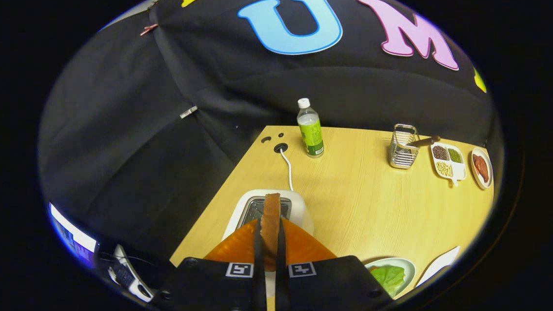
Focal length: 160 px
**Question:** Which is at less depth: the white toaster seen at (297, 208) or the wooden table seen at (360, 196)?
**Answer:** Comparing how far the white toaster seen at (297, 208) and the wooden table seen at (360, 196) are from the camera, the nearer is the white toaster.

**Question:** Please give distance of the green-labelled bottle seen at (310, 129) from the wooden table seen at (360, 196). (Unit: meters)
**Answer:** A straight line from the green-labelled bottle seen at (310, 129) to the wooden table seen at (360, 196) would be 0.249 metres long.

**Question:** Tell me which of the surface at (201, 194) and the green-labelled bottle seen at (310, 129) sits nearer to the lens.
**Answer:** Of the surface at (201, 194) and the green-labelled bottle seen at (310, 129), the one in front from the camera's view is the green-labelled bottle seen at (310, 129).

**Question:** nearer the camera? the surface at (356, 204) or the surface at (349, 87)
**Answer:** In this photo, of the surface at (356, 204) and the surface at (349, 87), the one closer to the camera is the surface at (356, 204).

**Question:** Guess how far the surface at (251, 144) is from the lens. (Unit: meters)
**Answer:** Along the camera's viewing axis, the surface at (251, 144) is 0.920 metres out.

**Question:** How much distance separates the camera from the surface at (291, 45) in meters?
**Answer:** The distance from the camera to the surface at (291, 45) is 0.408 metres.

**Question:** Guess how far the surface at (270, 138) is from the lens. (Unit: meters)
**Answer:** The distance from the camera to the surface at (270, 138) is 0.665 metres.

**Question:** Looking at this photo, what's the depth of the surface at (202, 187) in meters?
**Answer:** In camera coordinates, the surface at (202, 187) has a depth of 0.856 metres.

